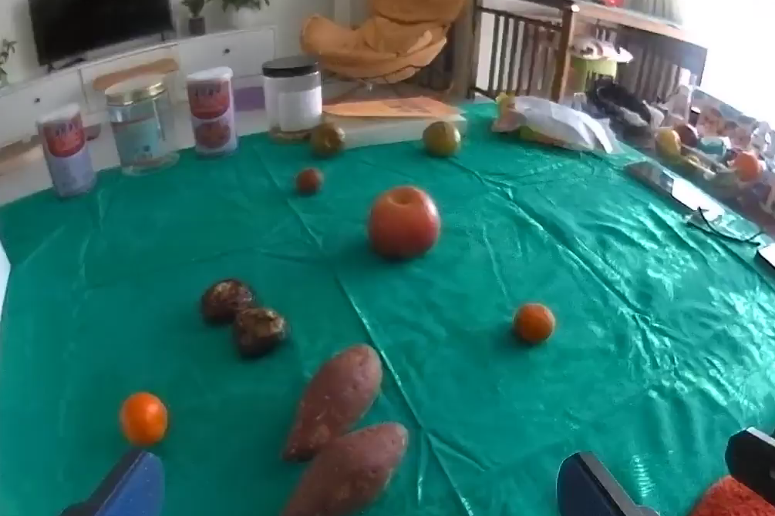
the red apple at (404, 219) width: 64 mm
range to the red apple at (404, 219): 401 mm
